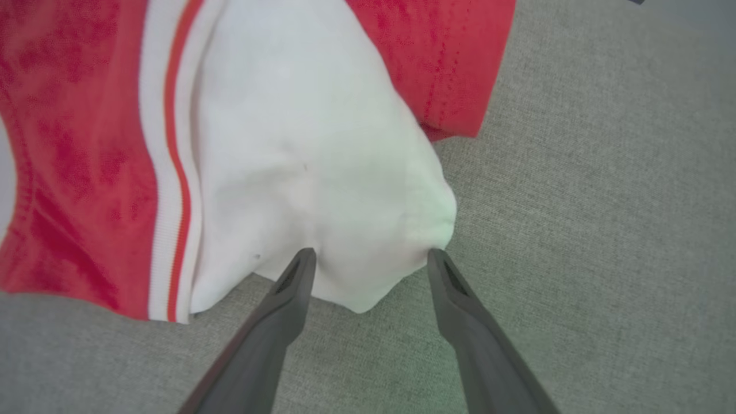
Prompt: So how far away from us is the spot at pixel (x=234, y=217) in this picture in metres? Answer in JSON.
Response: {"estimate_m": 0.105}

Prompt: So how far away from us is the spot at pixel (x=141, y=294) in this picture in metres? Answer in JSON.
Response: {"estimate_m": 0.110}

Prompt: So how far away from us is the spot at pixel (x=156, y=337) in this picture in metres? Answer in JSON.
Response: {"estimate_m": 0.124}

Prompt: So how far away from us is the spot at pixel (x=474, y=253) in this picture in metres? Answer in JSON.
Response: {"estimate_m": 0.130}

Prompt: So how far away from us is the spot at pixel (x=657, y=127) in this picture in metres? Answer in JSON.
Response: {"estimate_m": 0.147}

